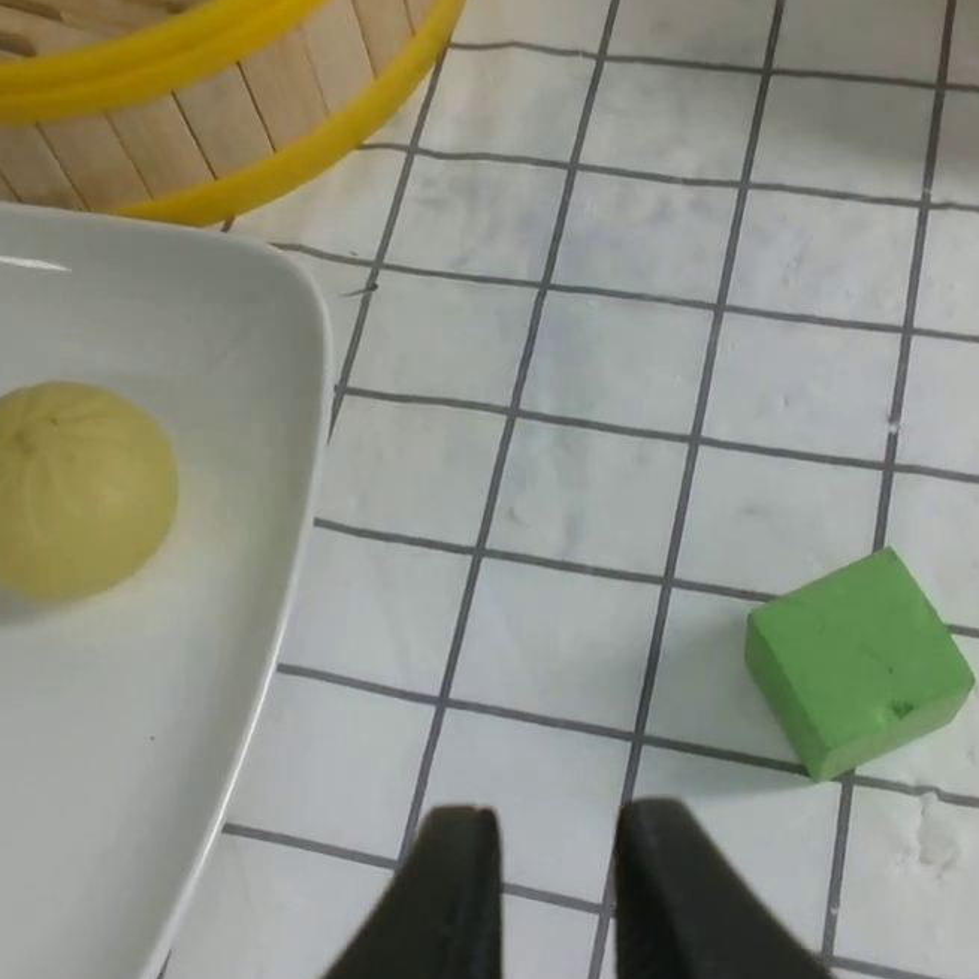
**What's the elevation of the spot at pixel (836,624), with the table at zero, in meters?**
Approx. 0.036 metres

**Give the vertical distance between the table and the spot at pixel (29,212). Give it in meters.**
Approx. 0.025 metres

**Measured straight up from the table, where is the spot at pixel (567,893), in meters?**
Approx. 0.000 metres

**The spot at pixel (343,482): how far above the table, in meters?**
Approx. 0.000 metres

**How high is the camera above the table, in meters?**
Approx. 0.310 metres

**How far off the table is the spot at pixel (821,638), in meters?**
Approx. 0.035 metres

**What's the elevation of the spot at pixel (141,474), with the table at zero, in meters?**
Approx. 0.034 metres

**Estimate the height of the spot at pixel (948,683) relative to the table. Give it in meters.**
Approx. 0.035 metres

